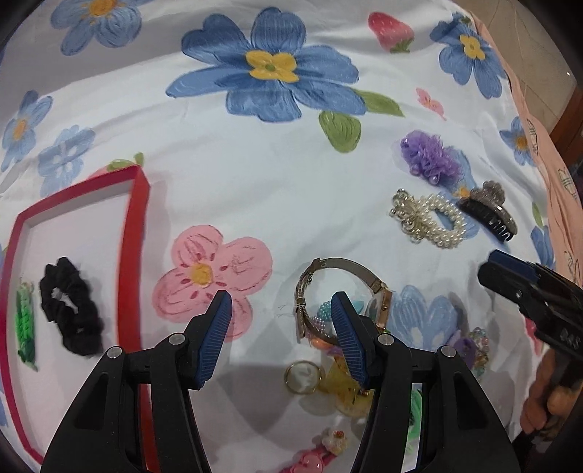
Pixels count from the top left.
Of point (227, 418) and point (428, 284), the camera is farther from point (428, 284).
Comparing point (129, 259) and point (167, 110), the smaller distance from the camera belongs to point (129, 259).
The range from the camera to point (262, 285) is 5.5 inches.
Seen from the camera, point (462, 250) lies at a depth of 6.5 inches.
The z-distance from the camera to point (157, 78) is 8.2 inches.
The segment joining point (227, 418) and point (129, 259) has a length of 4.7 inches.
